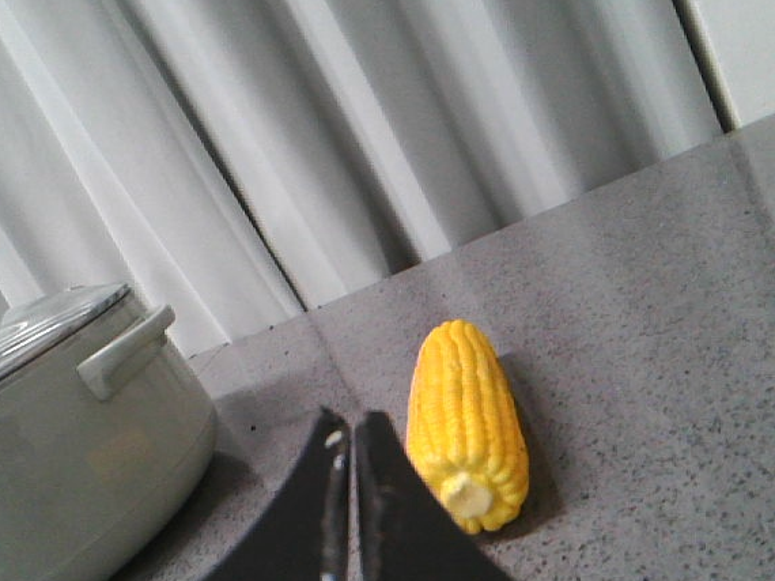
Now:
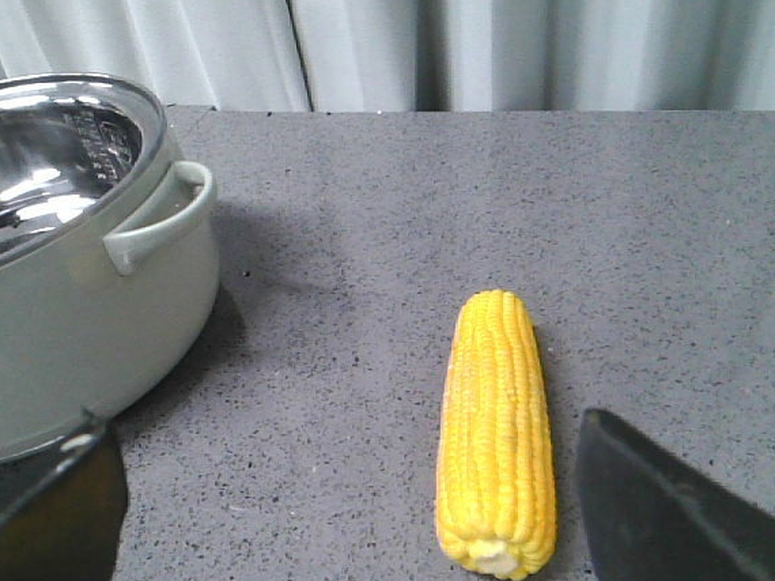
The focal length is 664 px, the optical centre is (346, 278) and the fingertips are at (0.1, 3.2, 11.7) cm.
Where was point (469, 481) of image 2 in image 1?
[420, 432]
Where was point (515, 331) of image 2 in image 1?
[460, 334]
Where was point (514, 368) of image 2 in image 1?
[458, 353]
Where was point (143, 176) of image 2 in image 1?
[106, 319]
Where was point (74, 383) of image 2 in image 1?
[73, 518]
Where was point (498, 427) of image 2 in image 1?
[444, 389]
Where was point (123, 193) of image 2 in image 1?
[86, 327]
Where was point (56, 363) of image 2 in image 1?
[51, 497]
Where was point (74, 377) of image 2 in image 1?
[72, 512]
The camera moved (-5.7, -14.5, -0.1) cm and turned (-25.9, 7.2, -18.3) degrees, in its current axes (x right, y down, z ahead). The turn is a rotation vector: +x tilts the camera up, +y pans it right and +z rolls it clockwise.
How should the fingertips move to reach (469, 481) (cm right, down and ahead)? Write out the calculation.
Match in image 1: (420, 432)
Lens distortion: small
Without the rotation = (420, 432) rotated by (25.9, -7.2, 18.3) degrees = (333, 133)
Disparity in y = 133 - 481 = -348 px
Pixels from centre = 133 - 278 = -145 px
Depth = (focal length * move down - pixels from centre * move ahead) / disparity = (664 * (-14.5) - (-145) * (-0.1)) / (-348) = (-9628 - 14.5) / (-348) = -9642.5 / (-348) = 27.7 cm
Right of the camera = (x - centre x) * depth / focal length = (469 - 346) * 27.7 / 664 = 5.1 cm
Down from the camera = (y - centre y) * depth / focal length = (481 - 278) * 27.7 / 664 = 8.5 cm
Offset = (right, down, depth) - fingertips = (5.1, 8.5, 27.7) - (0.1, 3.2, 11.7) = (5.0, 5.3, 16.0) cm
Between the fingers? no
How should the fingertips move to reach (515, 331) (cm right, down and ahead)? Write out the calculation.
Match in image 1: (460, 334)
Lens distortion: small
Without the rotation = (460, 334) rotated by (25.9, -7.2, 18.3) degrees = (405, 51)
Disparity in y = 51 - 331 = -280 px
Pixels from centre = 51 - 278 = -227 px
Depth = (focal length * move down - pixels from centre * move ahead) / disparity = (664 * (-14.5) - (-227) * (-0.1)) / (-280) = (-9628 - 22.7) / (-280) = -9650.7 / (-280) = 34.5 cm
Right of the camera = (x - centre x) * depth / focal length = (515 - 346) * 34.5 / 664 = 8.8 cm
Down from the camera = (y - centre y) * depth / focal length = (331 - 278) * 34.5 / 664 = 2.8 cm
Offset = (right, down, depth) - fingertips = (8.8, 2.8, 34.5) - (0.1, 3.2, 11.7) = (8.7, -0.4, 22.8) cm
Between the fingers? no
